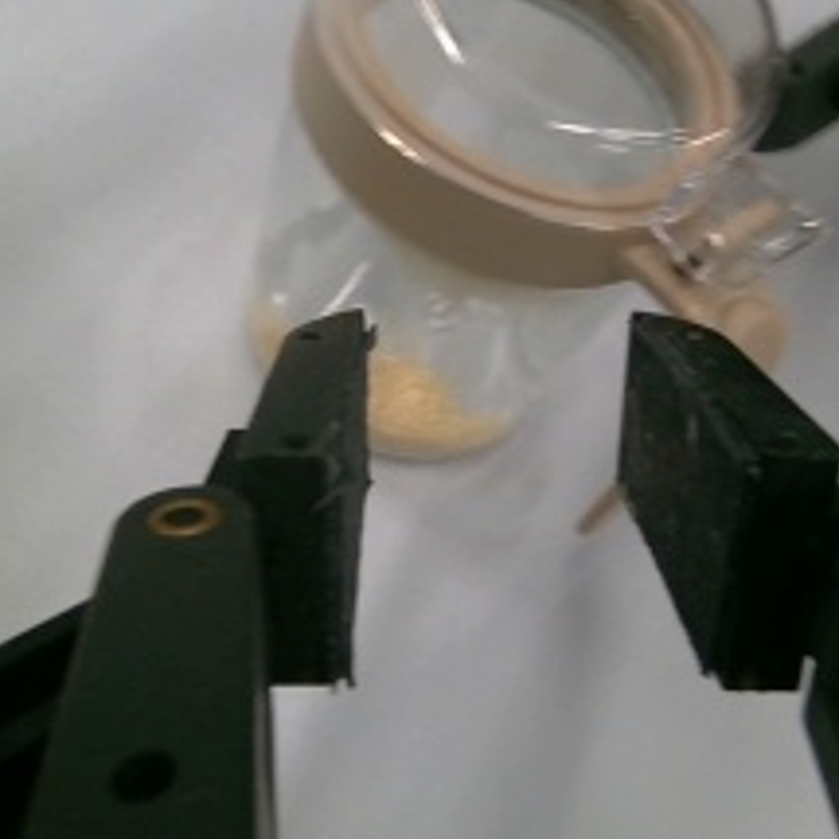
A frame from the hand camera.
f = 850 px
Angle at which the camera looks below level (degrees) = 60
